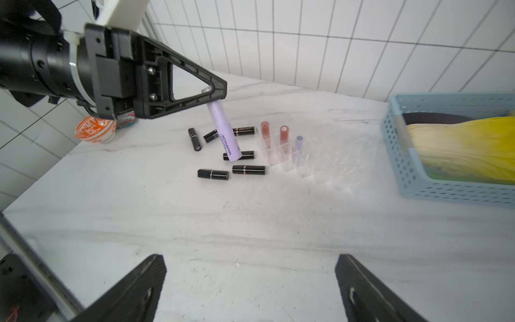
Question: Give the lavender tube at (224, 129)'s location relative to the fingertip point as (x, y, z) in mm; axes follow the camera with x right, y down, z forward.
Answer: (-32, -87, 127)

